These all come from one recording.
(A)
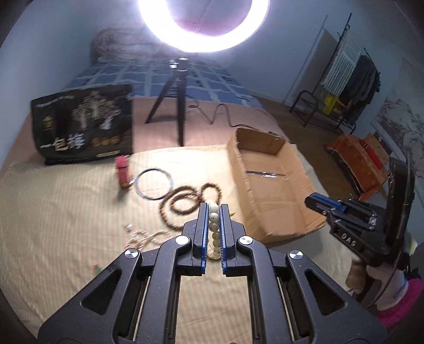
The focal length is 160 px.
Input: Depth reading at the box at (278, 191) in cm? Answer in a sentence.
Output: The box at (278, 191) has a depth from the camera of 35.9 centimetres.
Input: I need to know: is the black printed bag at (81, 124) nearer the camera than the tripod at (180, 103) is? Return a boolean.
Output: true
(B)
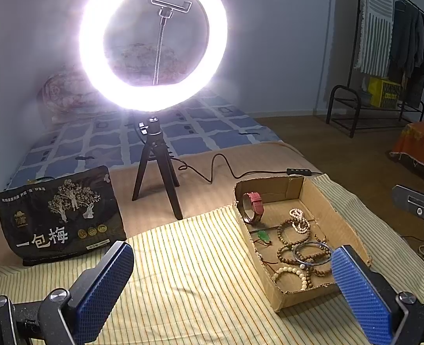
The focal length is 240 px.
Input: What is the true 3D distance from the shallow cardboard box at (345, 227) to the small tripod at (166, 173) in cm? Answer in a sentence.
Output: A straight line from the shallow cardboard box at (345, 227) to the small tripod at (166, 173) would be 35.0 centimetres long.
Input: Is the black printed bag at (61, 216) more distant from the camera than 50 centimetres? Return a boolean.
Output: false
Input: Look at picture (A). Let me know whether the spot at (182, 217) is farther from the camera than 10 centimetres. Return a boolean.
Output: true
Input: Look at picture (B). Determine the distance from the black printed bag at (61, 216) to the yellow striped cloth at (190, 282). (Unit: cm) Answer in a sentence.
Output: The distance from the black printed bag at (61, 216) to the yellow striped cloth at (190, 282) is 24.3 centimetres.
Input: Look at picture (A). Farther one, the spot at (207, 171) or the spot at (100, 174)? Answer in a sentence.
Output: Of the spot at (207, 171) and the spot at (100, 174), the one sitting further away is the spot at (207, 171).
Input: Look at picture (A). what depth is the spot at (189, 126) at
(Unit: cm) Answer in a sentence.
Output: The photo places the spot at (189, 126) at a depth of 44.4 centimetres.
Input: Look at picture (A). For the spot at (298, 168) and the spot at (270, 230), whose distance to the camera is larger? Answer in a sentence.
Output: Given the spot at (298, 168) and the spot at (270, 230), the farther one from the lens is the spot at (298, 168).
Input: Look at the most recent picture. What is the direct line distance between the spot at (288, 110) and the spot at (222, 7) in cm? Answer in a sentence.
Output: The estimated distance from the spot at (222, 7) to the spot at (288, 110) is 184.7 centimetres.
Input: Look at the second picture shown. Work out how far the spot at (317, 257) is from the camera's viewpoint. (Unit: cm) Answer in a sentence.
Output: The camera sees the spot at (317, 257) at a depth of 36.4 centimetres.
